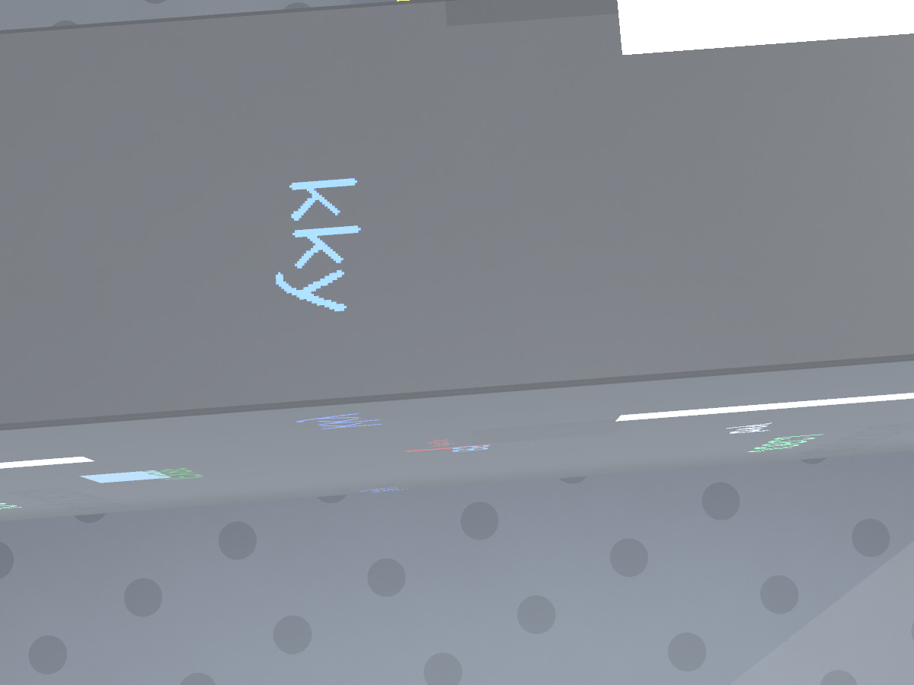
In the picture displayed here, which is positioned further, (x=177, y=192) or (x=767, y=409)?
(x=767, y=409)

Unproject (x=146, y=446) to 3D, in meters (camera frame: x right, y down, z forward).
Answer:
(-0.047, 0.016, 0.267)

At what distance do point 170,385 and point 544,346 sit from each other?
0.161 feet

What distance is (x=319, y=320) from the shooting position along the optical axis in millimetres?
233

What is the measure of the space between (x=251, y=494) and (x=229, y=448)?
0.374 feet

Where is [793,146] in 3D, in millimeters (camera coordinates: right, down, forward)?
(45, -26, 236)

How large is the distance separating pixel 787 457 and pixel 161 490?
0.146 metres

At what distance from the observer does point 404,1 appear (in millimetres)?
239

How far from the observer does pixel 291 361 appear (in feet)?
0.760

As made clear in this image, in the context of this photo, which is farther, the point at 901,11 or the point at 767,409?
the point at 767,409

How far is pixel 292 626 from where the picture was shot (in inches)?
16.44

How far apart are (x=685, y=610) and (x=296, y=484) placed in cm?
10.4

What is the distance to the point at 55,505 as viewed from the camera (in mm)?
381

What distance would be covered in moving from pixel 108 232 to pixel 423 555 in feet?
0.658

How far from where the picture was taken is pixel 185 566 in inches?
16.52

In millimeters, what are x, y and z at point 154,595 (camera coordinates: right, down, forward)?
(-71, 60, 419)

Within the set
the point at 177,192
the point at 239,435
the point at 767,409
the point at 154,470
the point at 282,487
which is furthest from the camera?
the point at 282,487

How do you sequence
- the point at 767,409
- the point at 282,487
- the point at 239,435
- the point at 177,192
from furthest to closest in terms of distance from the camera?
the point at 282,487 > the point at 767,409 > the point at 239,435 > the point at 177,192

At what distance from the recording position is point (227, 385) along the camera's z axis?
231 mm

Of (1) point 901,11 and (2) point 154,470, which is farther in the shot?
(2) point 154,470

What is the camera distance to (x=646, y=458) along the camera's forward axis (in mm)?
377

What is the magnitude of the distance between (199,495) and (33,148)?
158 mm

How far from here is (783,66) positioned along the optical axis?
23.8 cm
